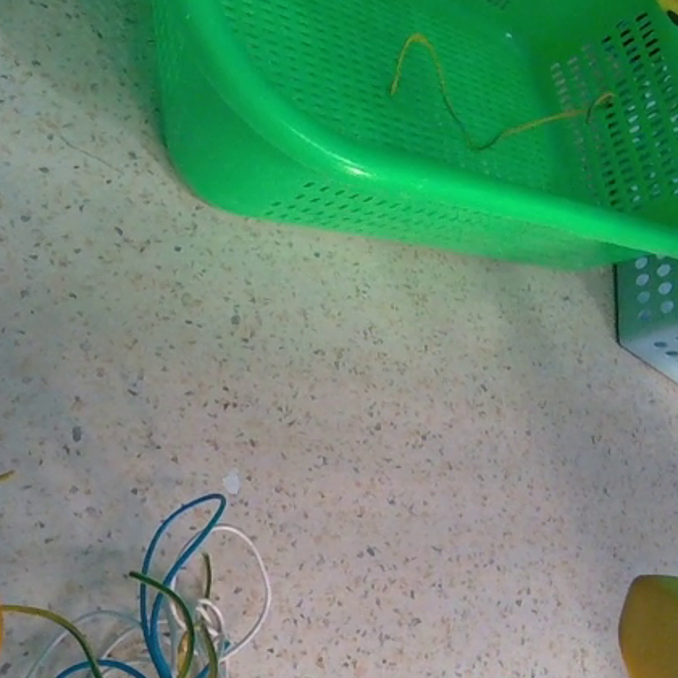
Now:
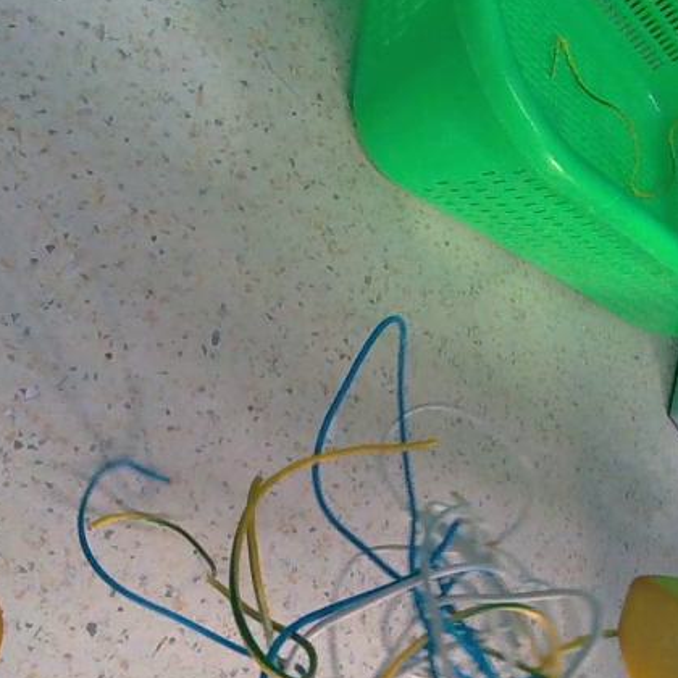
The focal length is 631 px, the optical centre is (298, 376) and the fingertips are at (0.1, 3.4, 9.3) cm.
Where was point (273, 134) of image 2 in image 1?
[90, 210]
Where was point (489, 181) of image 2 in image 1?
[316, 190]
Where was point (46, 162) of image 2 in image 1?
out of view
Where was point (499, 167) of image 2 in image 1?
[313, 177]
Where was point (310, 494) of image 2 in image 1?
[227, 555]
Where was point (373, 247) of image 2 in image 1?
[233, 285]
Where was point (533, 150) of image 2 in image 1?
[325, 167]
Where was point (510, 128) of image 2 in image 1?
[295, 156]
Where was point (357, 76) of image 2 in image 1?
[166, 125]
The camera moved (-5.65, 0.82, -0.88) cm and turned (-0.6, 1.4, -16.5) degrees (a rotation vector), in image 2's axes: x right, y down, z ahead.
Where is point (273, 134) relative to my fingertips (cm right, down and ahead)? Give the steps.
In image 1: (90, 210)
Lens distortion: small
Corrected for the turn = (90, 210) rotated by (0.6, -1.4, 16.5) degrees = (130, 147)
Shift in x = 130 - 273 = -143 px
Pixels from centre = 130 - 298 = -168 px
Depth = (focal length * move right - pixels from centre * move ahead) / shift = (631 * (-5.65) - (-168) * (-0.88)) / (-143) = (-3565.15 - 147.84) / (-143) = -3712.99 / (-143) = 26.0 cm
Right of the camera = (x - centre x) * depth / focal length = (273 - 298) * 26.0 / 631 = -1.0 cm
Down from the camera = (y - centre y) * depth / focal length = (134 - 376) * 26.0 / 631 = -10.0 cm
Offset = (right, down, depth) - fingertips = (-1.0, -10.0, 26.0) - (0.1, 3.4, 9.3) = (-1.1, -13.4, 16.7) cm
Between the fingers? no
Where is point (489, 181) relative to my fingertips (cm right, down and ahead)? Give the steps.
In image 1: (316, 190)
Lens distortion: small
Corrected for the turn = (316, 190) rotated by (0.6, -1.4, 16.5) degrees = (354, 194)
Shift in x = 354 - 489 = -135 px
Pixels from centre = 354 - 298 = 56 px
Depth = (focal length * move right - pixels from centre * move ahead) / shift = (631 * (-5.65) - 56 * (-0.88)) / (-135) = (-3565.15 - (-49.28)) / (-135) = -3515.87 / (-135) = 26.0 cm
Right of the camera = (x - centre x) * depth / focal length = (489 - 298) * 26.0 / 631 = 7.9 cm
Down from the camera = (y - centre y) * depth / focal length = (181 - 376) * 26.0 / 631 = -8.0 cm
Offset = (right, down, depth) - fingertips = (7.9, -8.0, 26.0) - (0.1, 3.4, 9.3) = (7.8, -11.4, 16.7) cm
Between the fingers? no
